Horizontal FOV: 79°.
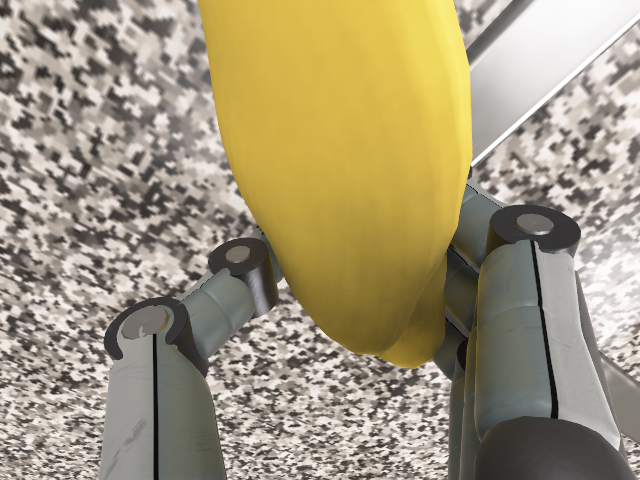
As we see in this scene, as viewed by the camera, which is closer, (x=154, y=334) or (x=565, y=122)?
(x=154, y=334)

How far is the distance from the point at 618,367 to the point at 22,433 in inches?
16.73

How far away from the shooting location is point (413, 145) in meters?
0.06

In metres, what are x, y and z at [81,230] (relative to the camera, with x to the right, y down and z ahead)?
(-0.115, -0.005, 0.188)

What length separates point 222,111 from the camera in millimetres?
90

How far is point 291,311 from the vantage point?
0.22 m

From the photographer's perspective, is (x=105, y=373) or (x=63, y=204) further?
(x=105, y=373)

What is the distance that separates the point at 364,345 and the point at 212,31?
0.246 ft

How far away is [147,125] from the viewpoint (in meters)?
0.16

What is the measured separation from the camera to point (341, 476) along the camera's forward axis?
34.1 cm

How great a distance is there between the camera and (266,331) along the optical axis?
0.757ft

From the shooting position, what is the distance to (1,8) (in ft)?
0.44

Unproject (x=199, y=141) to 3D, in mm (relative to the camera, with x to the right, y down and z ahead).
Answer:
(-50, -41, 162)

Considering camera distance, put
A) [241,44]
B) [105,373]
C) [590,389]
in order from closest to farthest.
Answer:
[590,389], [241,44], [105,373]

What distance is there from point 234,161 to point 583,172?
157mm

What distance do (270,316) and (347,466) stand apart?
0.19 m

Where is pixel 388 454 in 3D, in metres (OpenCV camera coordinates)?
(0.056, 0.175, 0.319)

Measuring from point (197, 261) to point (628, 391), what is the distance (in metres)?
0.29

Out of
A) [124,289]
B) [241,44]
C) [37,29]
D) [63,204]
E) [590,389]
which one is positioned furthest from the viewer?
[124,289]

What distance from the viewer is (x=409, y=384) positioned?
0.861 feet

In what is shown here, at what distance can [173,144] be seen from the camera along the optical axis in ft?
0.53

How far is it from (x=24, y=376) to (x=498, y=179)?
1.007 ft

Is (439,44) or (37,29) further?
(37,29)
